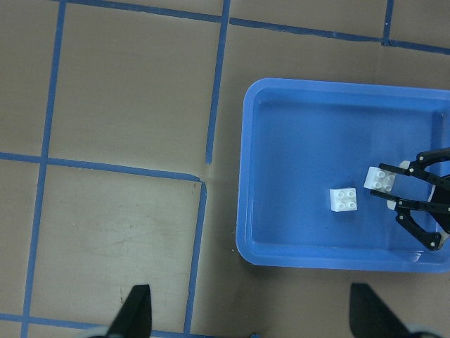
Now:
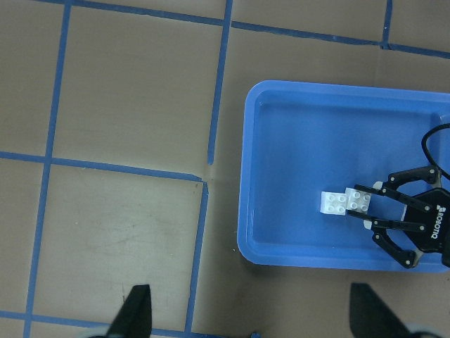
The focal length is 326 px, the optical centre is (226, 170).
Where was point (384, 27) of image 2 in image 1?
[385, 24]
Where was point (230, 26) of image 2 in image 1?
[229, 23]
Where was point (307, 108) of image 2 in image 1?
[307, 106]
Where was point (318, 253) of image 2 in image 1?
[319, 254]
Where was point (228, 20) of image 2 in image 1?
[226, 16]
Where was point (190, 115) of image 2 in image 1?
[188, 114]
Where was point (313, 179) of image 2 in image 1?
[313, 179]
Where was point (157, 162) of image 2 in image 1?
[154, 162]
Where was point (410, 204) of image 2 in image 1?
moved
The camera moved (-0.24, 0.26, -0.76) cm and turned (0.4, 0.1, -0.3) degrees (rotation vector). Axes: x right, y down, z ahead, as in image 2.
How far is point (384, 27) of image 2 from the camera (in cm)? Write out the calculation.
Same point in image 1: (385, 24)
Lens distortion: small
Without the rotation = (385, 24) rotated by (-0.4, -0.1, 0.3) degrees = (385, 28)
Disparity in x = 385 - 384 = 1 px, too small to triangulate
Depth ≈ 50.2 cm
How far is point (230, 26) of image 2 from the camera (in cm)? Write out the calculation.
Same point in image 1: (229, 23)
Lens distortion: small
Without the rotation = (229, 23) rotated by (-0.4, -0.1, 0.3) degrees = (229, 26)
Disparity in x = 229 - 230 = -1 px, too small to triangulate
Depth ≈ 49.5 cm
